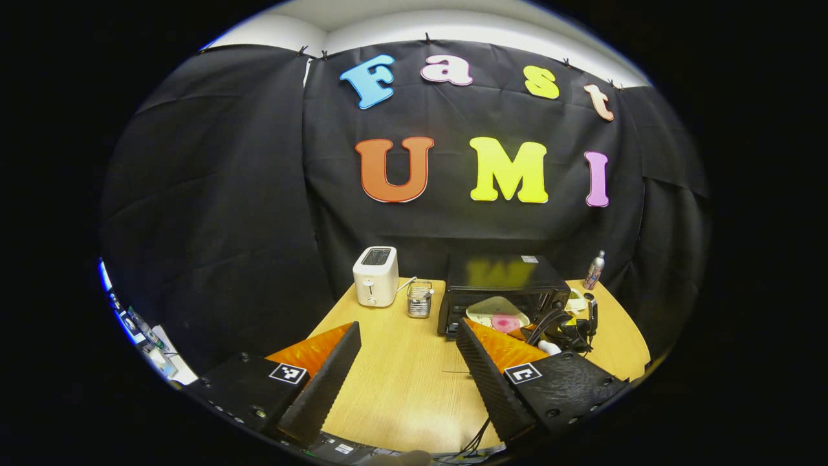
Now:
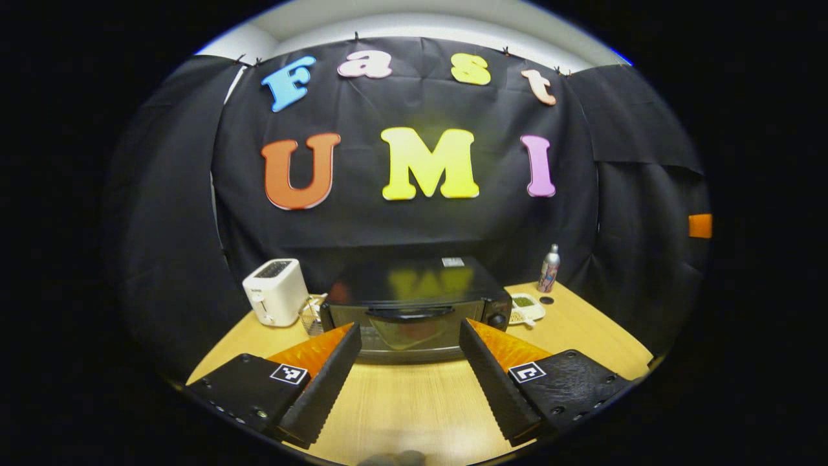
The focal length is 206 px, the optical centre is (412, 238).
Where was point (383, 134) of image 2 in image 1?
[471, 142]
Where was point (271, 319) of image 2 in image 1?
[374, 300]
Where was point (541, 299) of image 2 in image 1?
[584, 294]
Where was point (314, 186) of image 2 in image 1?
[411, 184]
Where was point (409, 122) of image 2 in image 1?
[493, 131]
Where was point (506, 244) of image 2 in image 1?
[564, 245]
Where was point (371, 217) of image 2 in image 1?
[457, 213]
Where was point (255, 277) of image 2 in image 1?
[364, 264]
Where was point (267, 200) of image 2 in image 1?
[363, 192]
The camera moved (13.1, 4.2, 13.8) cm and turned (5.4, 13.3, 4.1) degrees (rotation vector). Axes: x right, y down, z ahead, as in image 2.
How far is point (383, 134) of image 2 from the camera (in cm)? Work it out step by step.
Match in image 1: (471, 142)
Lens distortion: too large to triangulate
Depth by eye ≈ 61.2 cm
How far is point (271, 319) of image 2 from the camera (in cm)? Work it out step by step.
Match in image 1: (374, 300)
Lens distortion: too large to triangulate
Depth by eye ≈ 40.5 cm
